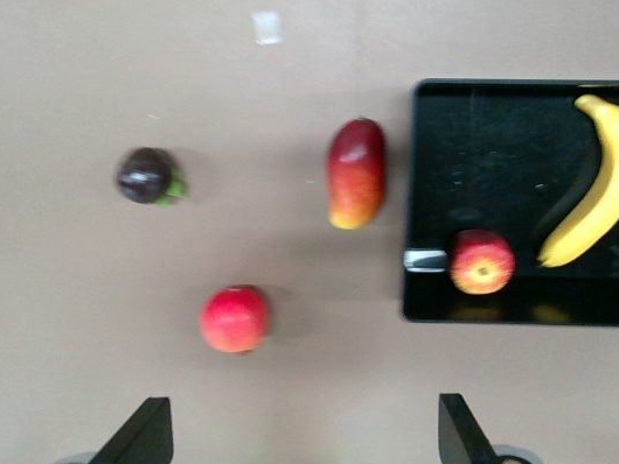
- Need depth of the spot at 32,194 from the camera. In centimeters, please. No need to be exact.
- About 57 centimeters.
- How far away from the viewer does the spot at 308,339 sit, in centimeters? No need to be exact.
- 60 centimeters or so.
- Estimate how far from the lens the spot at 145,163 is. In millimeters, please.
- 490 millimeters or so.
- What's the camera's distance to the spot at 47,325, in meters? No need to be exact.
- 0.64 meters from the camera.
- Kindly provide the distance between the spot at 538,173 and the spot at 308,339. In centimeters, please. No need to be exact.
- That's roughly 35 centimeters.
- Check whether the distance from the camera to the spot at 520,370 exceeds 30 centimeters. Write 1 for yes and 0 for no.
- 1
